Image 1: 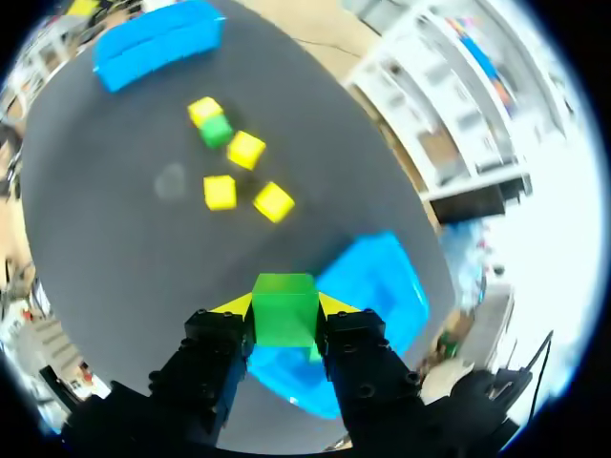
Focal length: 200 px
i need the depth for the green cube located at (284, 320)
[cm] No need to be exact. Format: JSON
{"value_cm": 9}
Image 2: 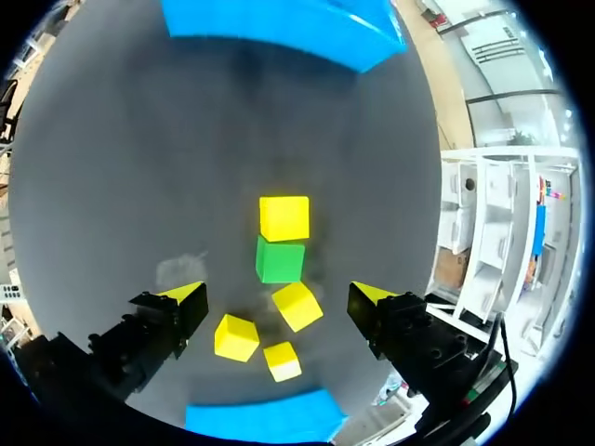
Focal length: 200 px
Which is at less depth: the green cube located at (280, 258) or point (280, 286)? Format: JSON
{"value": "green cube located at (280, 258)"}
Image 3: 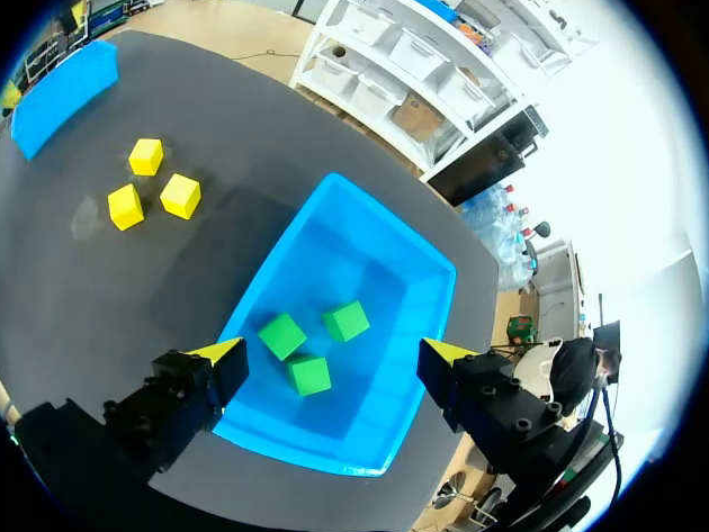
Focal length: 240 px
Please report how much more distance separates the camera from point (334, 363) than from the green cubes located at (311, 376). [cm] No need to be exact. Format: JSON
{"value_cm": 5}
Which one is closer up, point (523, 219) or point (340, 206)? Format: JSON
{"value": "point (340, 206)"}
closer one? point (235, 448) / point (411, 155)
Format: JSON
{"value": "point (235, 448)"}
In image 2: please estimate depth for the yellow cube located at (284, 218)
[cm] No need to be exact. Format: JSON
{"value_cm": 13}
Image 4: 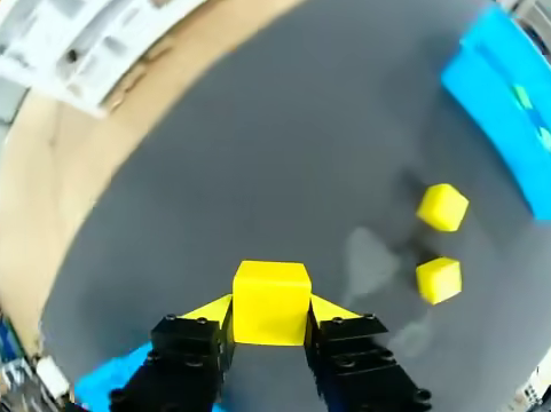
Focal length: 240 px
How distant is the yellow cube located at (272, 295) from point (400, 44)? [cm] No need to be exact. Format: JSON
{"value_cm": 29}
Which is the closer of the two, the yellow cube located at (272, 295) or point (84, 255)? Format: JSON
{"value": "yellow cube located at (272, 295)"}
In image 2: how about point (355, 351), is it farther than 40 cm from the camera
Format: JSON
{"value": false}
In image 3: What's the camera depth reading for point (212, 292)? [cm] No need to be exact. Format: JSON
{"value_cm": 19}
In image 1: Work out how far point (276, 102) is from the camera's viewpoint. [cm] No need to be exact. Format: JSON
{"value_cm": 27}
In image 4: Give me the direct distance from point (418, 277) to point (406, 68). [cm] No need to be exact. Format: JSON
{"value_cm": 22}
